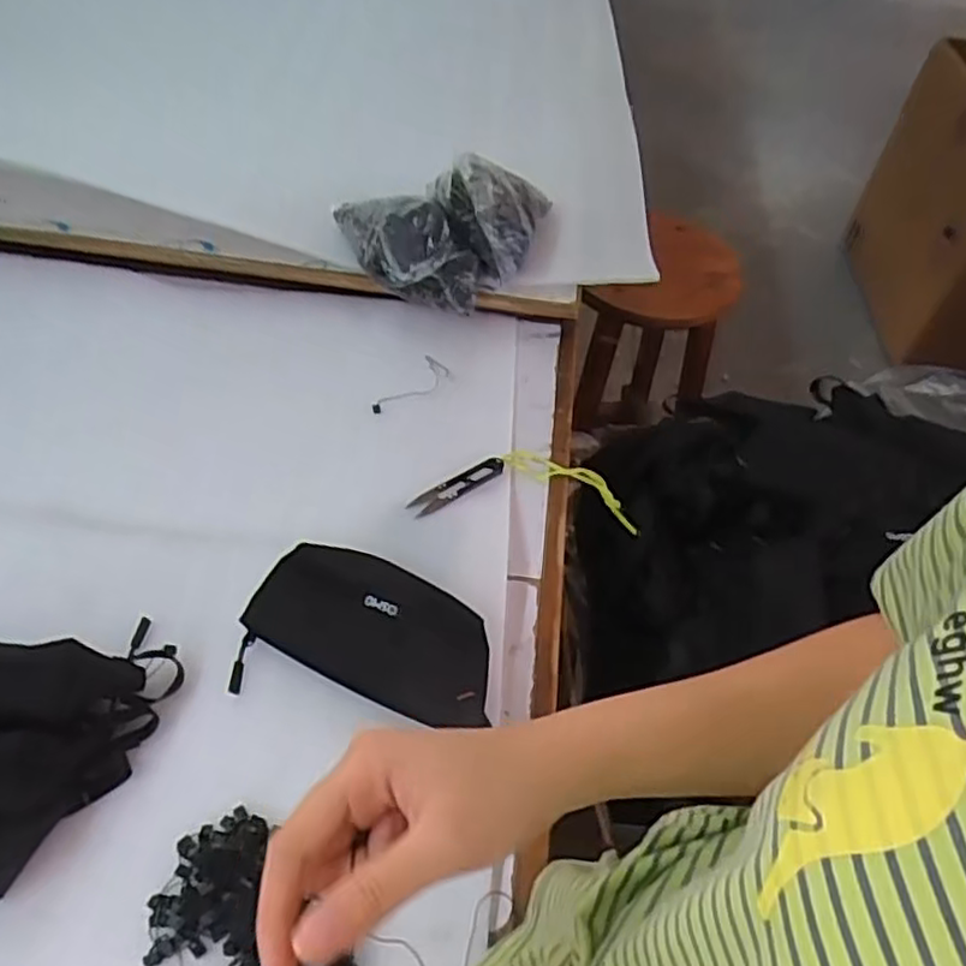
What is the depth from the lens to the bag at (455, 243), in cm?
80.5
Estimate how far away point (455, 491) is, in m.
0.683
